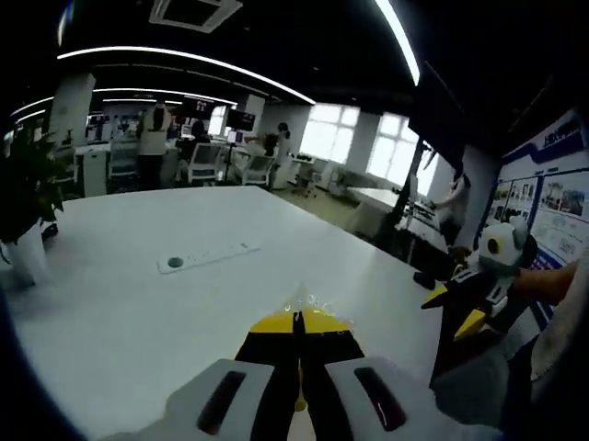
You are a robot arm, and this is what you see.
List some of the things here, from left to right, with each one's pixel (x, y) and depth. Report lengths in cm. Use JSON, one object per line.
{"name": "computer monitor", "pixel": [186, 131], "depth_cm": 261.0}
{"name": "computer monitor", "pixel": [200, 109], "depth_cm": 259.1}
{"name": "white office chair", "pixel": [204, 164], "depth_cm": 240.3}
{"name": "computer monitor", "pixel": [236, 119], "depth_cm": 315.2}
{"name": "white office chair", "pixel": [256, 171], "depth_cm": 291.4}
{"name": "white desk", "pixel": [375, 202], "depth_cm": 209.9}

